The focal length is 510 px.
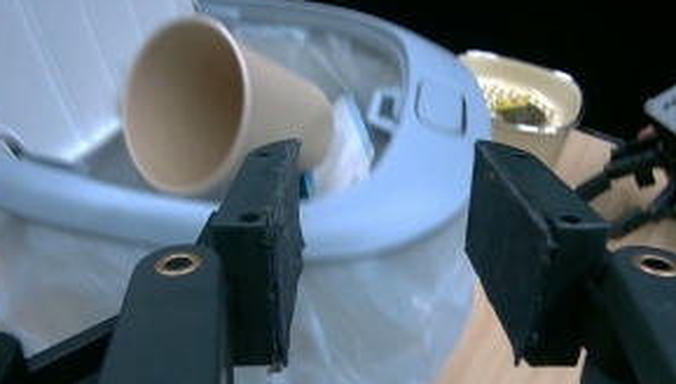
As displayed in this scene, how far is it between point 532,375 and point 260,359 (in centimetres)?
36.7

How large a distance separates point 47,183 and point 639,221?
1.659ft

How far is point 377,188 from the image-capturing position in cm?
16.0

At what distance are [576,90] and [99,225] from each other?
48.3 cm

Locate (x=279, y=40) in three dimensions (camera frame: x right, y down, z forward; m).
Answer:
(-0.033, -0.086, 0.292)

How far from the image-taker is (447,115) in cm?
20.0

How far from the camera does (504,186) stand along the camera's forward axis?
0.294ft

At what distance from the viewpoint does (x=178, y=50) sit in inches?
8.82

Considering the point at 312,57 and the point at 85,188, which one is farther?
the point at 312,57

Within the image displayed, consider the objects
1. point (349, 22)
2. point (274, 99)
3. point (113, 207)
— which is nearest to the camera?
point (113, 207)

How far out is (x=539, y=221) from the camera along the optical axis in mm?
76

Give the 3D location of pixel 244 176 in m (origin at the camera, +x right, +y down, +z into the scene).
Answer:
(-0.018, -0.003, 0.096)

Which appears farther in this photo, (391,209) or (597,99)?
(597,99)

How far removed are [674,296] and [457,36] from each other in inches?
54.91

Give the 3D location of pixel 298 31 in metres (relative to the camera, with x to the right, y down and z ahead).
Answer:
(-0.022, -0.091, 0.289)

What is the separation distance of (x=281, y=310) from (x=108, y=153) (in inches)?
6.80

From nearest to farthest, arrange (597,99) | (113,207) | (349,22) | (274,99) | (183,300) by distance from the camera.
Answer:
(183,300)
(113,207)
(274,99)
(349,22)
(597,99)

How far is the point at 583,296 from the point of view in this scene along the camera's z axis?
0.074 metres

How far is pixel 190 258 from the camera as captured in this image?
7.6cm

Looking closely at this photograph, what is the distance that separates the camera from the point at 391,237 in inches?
6.04

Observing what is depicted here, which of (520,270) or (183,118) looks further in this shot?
(183,118)

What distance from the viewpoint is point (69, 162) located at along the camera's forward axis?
0.666 ft
